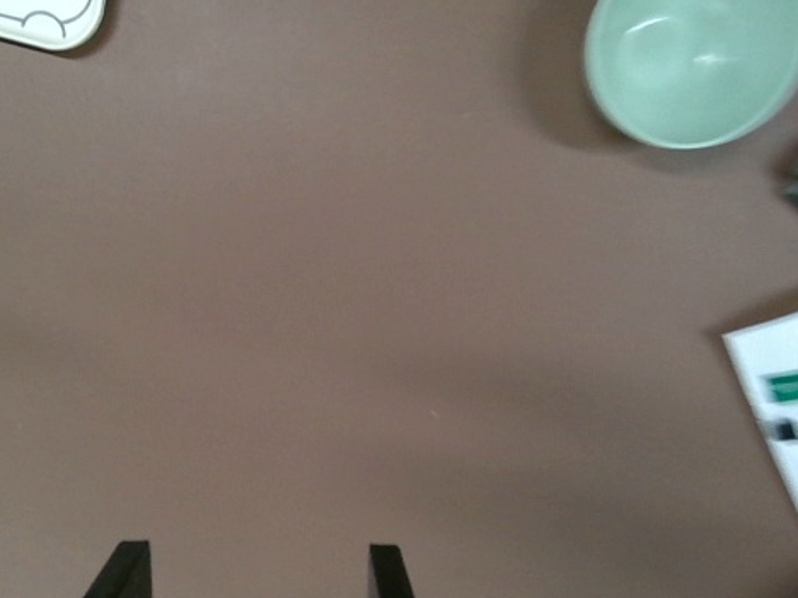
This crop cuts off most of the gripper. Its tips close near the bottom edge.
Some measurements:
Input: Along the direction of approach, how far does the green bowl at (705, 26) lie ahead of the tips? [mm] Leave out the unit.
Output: 268
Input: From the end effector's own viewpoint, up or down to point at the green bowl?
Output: up
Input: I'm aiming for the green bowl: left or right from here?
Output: right
